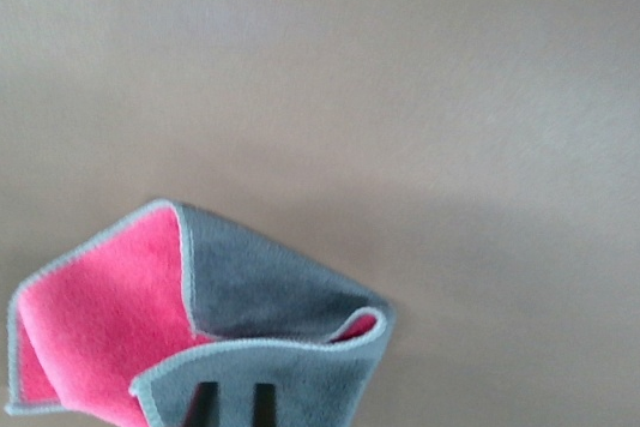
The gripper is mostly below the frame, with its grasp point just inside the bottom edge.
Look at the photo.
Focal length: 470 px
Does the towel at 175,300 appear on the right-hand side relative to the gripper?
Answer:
No
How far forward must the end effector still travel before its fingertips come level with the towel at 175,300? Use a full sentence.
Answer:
Projected onto the approach axis, the distance from the fingertips to the towel at 175,300 comes to 0.071 m.
